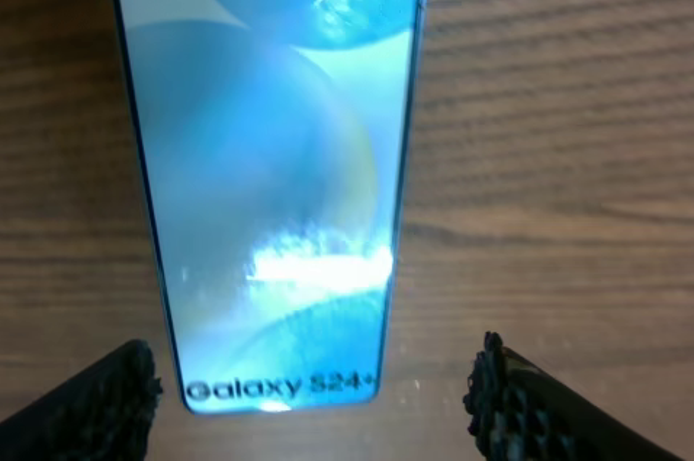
Need to know: does aligning with the phone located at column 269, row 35 require a leftward move of the jaws? -> Yes.
what is distance of the phone to the camera
Roughly is fine. -> 12 cm.
In the wrist cam view, is the phone up or down from where the gripper points, and by how much? Roughly is fine. -> 6 cm up.
